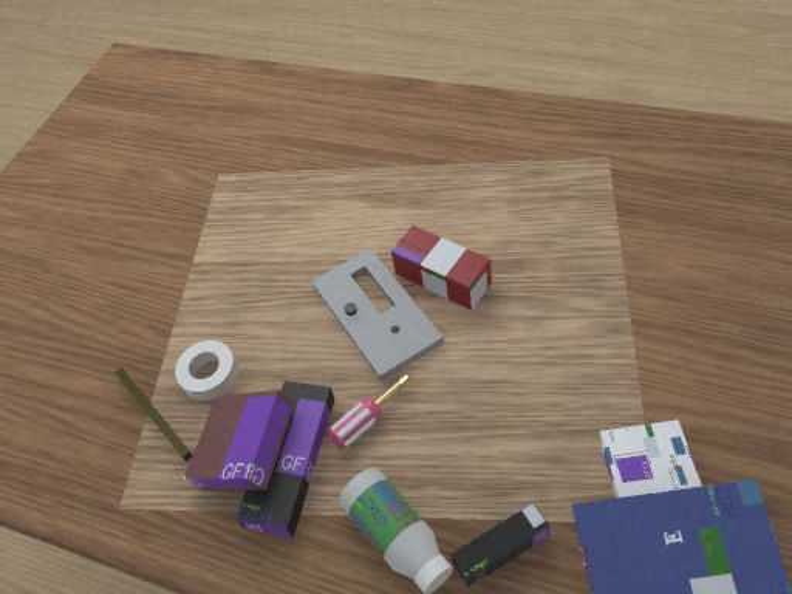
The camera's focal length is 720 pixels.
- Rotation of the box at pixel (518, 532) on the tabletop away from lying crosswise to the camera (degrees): 29
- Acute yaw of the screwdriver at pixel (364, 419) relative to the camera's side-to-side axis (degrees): 42
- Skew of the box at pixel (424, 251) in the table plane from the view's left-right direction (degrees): 35
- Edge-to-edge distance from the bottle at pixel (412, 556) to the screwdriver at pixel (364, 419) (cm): 4
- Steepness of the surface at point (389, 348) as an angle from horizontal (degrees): 0
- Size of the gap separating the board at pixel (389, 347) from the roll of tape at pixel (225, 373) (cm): 11
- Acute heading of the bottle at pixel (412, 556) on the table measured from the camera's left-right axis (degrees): 51
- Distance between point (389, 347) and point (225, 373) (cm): 17
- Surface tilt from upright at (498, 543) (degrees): 90
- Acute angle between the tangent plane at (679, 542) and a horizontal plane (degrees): 13
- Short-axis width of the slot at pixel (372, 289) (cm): 2
